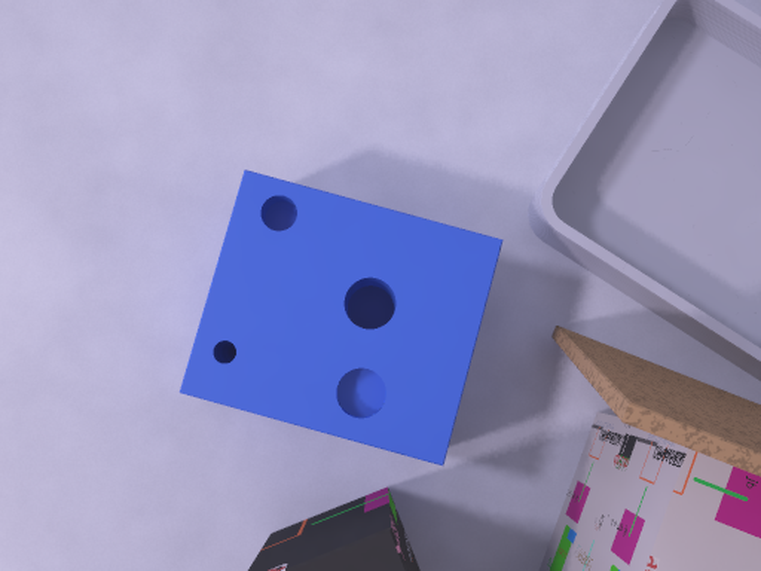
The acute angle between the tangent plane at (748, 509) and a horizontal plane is 0 degrees.
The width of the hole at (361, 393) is 0.017 meters.
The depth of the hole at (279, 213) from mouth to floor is 0.012 meters.
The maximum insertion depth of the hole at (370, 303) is 0.031 meters.
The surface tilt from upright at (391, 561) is 89 degrees.
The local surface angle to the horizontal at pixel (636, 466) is 90 degrees.
